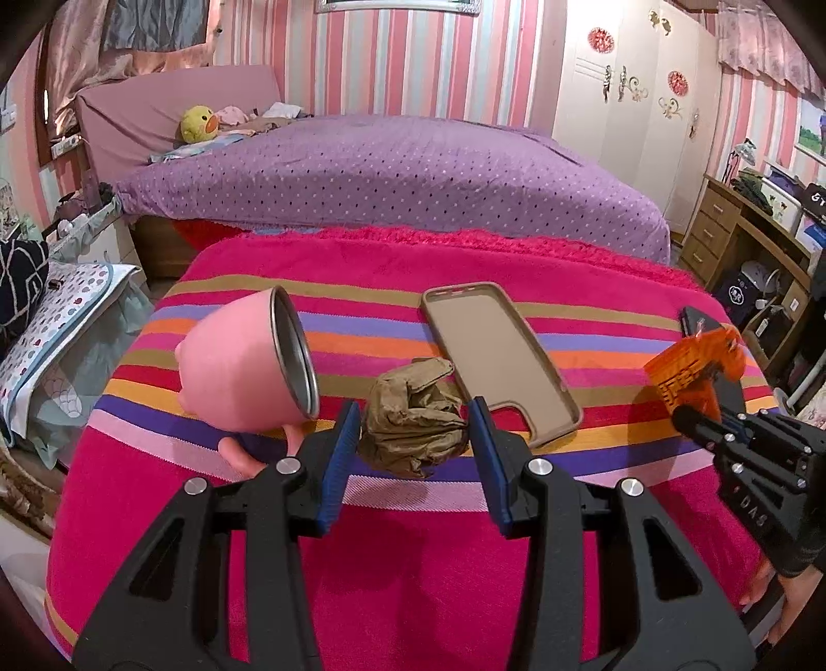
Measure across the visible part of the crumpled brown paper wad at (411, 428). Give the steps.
Real size ≈ 4.3 cm
Opposite edges: (406, 364), (416, 478)
Size in the image = √((416 − 406)² + (478 − 364)²) = 114 px
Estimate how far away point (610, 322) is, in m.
0.262
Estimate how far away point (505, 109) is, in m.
2.142
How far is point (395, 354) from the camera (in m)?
0.224
